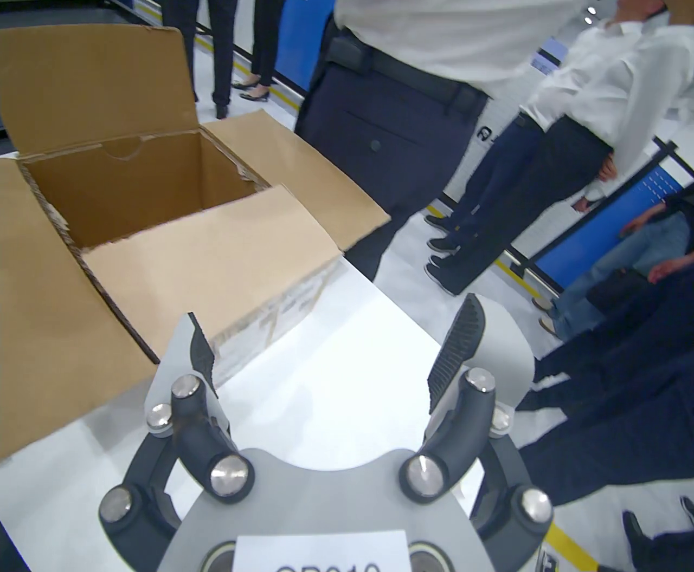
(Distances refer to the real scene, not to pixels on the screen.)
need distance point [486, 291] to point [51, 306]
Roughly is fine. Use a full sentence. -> Measured point to point, point [486, 291] and point [51, 306] are 76 inches apart.
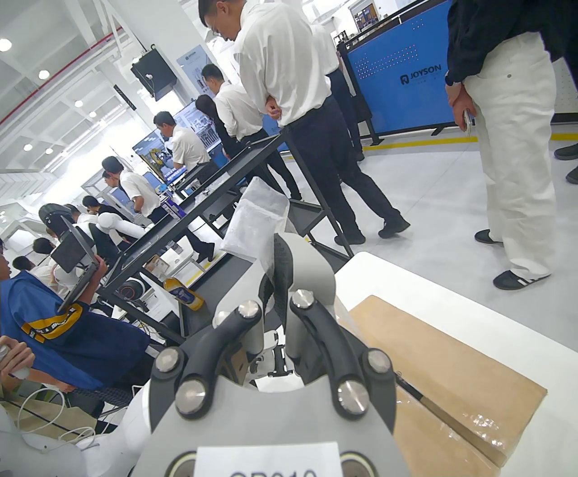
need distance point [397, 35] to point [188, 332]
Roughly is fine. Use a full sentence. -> Measured point to point, point [397, 35] and point [188, 332] are 103 inches apart.
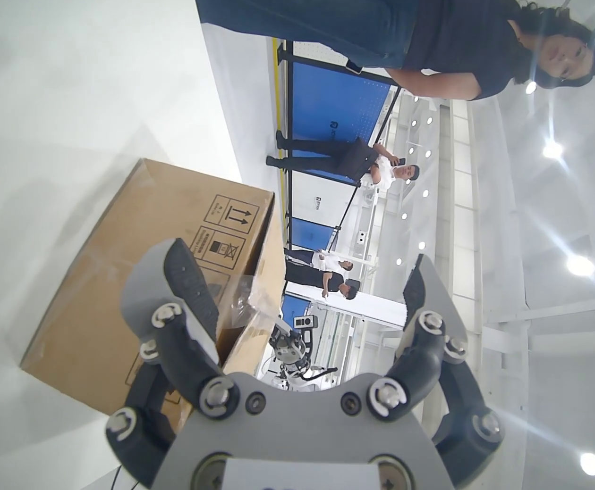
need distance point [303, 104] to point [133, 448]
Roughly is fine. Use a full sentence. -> Measured point to point, point [303, 104] and point [133, 448] are 107 inches apart.
